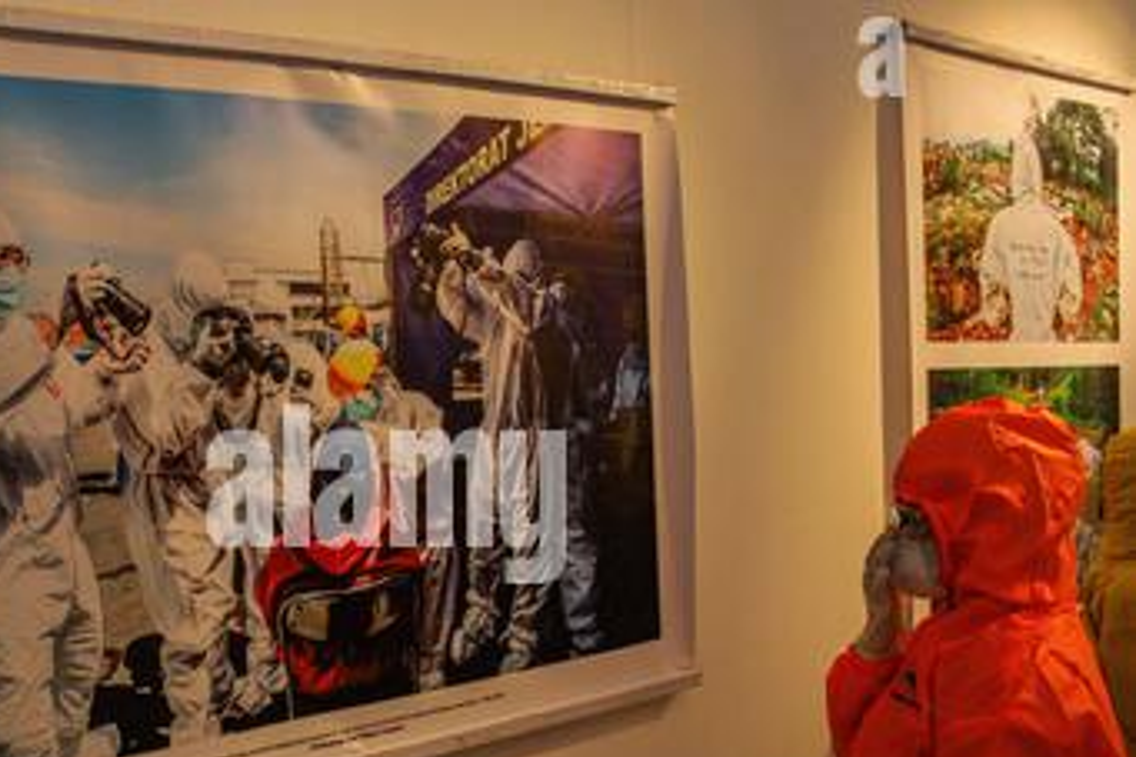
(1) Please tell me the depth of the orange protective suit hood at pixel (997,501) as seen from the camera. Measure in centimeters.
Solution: 195.8 cm or so.
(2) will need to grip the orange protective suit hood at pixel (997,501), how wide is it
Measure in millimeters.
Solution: About 270 mm.
